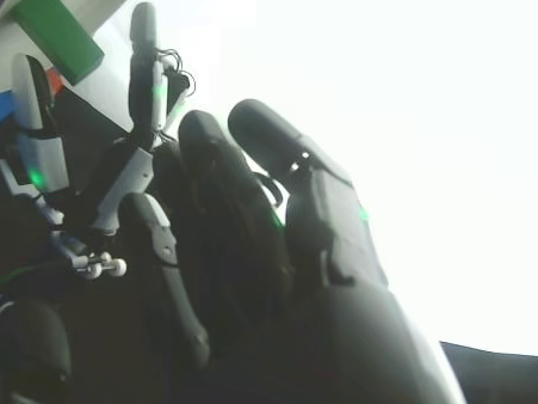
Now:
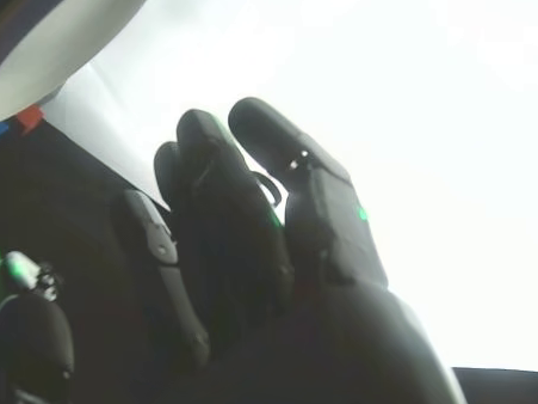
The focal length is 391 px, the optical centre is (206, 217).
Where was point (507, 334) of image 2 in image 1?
out of view
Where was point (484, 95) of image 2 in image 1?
out of view
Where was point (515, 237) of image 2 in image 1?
out of view
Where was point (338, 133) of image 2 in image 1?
[393, 95]
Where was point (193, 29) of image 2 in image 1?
out of view
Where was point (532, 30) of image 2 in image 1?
out of view
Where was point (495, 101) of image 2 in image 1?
out of view
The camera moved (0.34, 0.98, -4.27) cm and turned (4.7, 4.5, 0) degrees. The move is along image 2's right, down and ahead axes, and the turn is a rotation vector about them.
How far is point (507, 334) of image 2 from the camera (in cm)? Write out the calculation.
Same point in image 1: out of view, so can't triangulate
Depth ≈ 63.0 cm
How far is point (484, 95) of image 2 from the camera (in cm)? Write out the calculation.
Same point in image 1: out of view, so can't triangulate
Depth ≈ 38.4 cm
